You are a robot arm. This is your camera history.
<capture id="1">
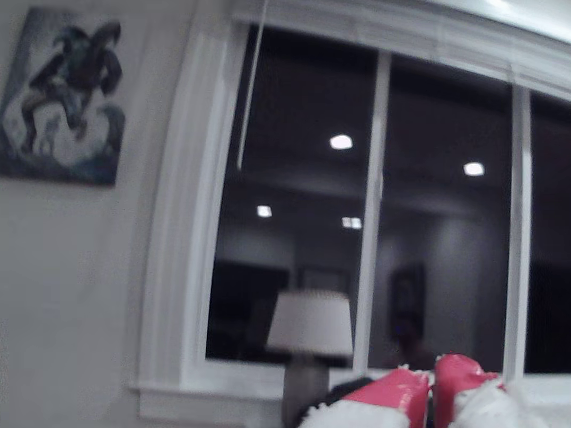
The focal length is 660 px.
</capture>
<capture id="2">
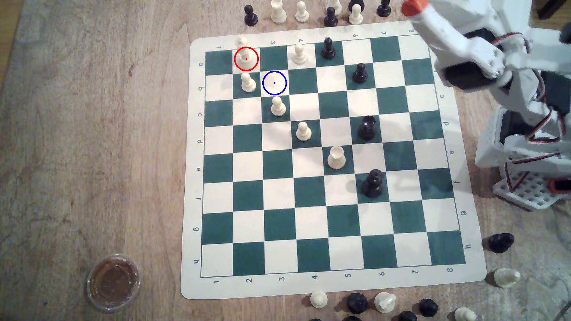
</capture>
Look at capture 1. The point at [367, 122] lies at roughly 7.1 feet from the camera.
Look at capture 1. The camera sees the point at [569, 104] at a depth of 7.5 feet.
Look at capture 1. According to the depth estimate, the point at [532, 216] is 7.1 feet from the camera.
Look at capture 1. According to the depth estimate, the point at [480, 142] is 7.3 feet from the camera.
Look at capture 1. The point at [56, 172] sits 6.3 feet from the camera.
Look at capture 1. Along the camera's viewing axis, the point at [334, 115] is 7.0 feet out.
